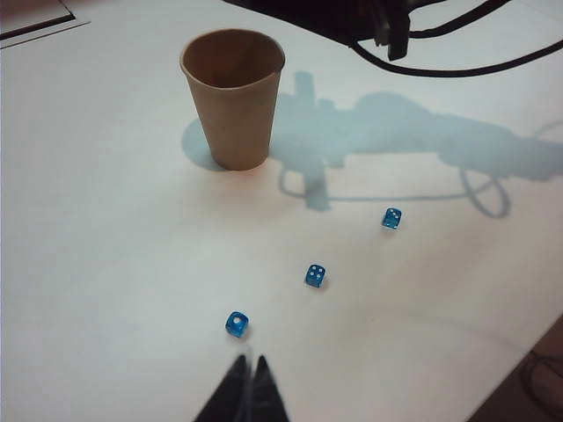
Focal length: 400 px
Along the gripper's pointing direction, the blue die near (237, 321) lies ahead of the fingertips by 13 cm.
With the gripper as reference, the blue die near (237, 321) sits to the left.
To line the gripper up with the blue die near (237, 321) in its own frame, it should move 2 cm left and 11 cm down.
